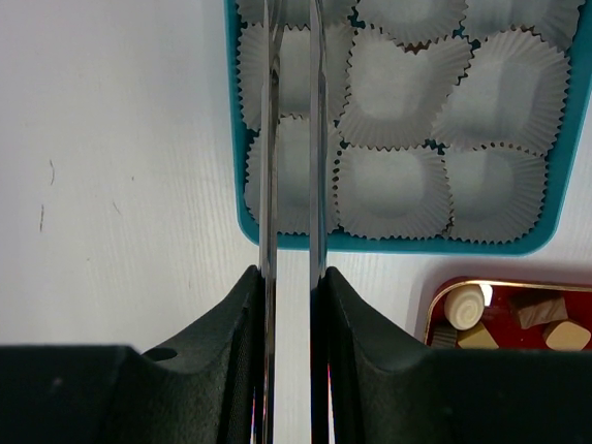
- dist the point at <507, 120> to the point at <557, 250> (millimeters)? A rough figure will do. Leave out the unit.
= 104
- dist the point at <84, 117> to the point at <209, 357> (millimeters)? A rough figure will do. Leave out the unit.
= 275
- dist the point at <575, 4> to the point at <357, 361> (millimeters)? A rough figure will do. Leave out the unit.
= 235
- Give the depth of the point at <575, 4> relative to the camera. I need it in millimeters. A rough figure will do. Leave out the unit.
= 206
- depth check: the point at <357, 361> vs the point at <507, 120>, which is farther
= point at <507, 120>
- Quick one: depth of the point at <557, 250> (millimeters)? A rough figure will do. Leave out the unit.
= 283
